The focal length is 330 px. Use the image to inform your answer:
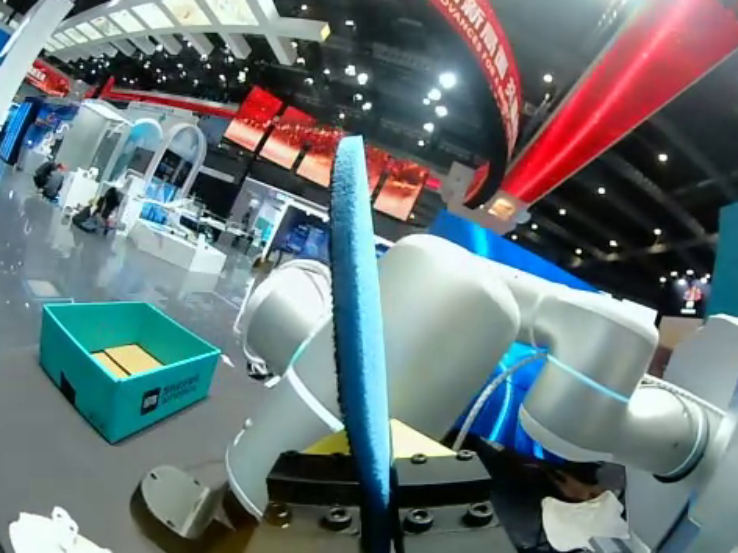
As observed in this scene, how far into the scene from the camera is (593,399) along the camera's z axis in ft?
0.850

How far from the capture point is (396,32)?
4.055m

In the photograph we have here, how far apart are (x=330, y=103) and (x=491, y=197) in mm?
3951

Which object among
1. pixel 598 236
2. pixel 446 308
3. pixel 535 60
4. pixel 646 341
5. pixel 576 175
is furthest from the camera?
pixel 598 236

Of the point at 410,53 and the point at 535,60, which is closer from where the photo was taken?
the point at 535,60

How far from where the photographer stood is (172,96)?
20.273 feet

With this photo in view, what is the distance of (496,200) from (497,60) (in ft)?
11.498

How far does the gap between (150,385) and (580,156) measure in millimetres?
5700

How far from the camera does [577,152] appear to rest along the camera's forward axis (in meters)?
4.176

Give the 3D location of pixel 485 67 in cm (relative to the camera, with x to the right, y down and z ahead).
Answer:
(146.5, -280.6, 356.0)

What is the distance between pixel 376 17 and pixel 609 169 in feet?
15.785

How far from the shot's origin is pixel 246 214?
6460 millimetres

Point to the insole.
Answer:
[361, 397]

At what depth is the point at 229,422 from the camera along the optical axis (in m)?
0.709

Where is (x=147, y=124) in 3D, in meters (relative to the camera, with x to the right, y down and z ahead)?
(-3.994, -2.794, 4.500)

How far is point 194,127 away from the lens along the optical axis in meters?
4.910

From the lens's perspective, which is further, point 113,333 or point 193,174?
point 193,174

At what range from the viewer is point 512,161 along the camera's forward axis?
5.777 m
